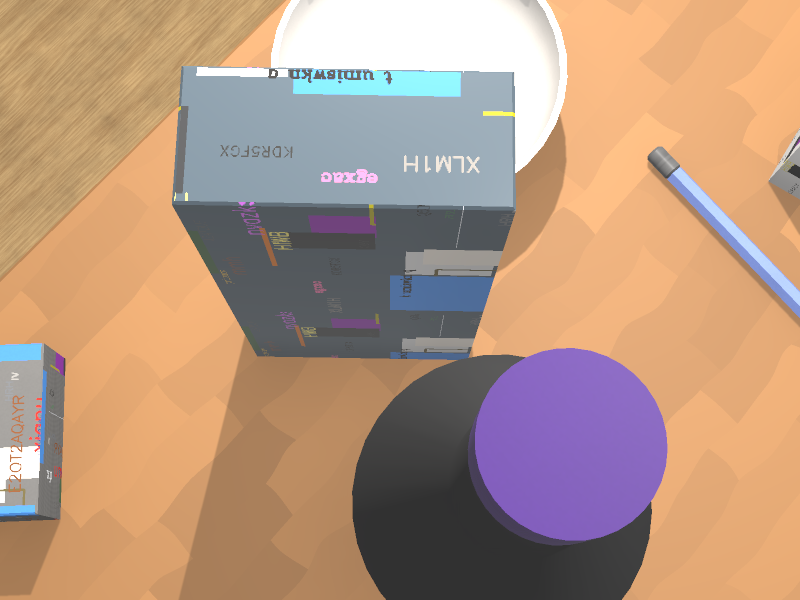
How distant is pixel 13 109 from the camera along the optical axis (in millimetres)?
1498

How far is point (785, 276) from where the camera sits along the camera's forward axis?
0.492m

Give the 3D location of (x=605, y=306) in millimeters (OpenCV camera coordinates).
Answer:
(89, 3, 493)

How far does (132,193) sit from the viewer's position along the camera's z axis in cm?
50.5

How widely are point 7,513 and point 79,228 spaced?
0.130 m

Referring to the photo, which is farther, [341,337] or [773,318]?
[773,318]

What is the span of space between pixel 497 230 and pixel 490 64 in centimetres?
22.0

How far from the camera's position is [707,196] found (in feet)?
1.633

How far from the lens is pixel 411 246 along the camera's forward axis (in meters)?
0.329

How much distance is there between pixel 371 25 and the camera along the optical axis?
517 millimetres

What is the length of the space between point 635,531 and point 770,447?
23.0cm

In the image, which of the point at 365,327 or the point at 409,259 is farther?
the point at 365,327

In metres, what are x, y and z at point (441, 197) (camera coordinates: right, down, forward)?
(0.011, -0.027, 0.297)

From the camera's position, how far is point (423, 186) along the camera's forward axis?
298 mm

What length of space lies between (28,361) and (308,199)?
20.5cm

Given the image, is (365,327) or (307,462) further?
(307,462)

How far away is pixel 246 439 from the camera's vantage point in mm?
478
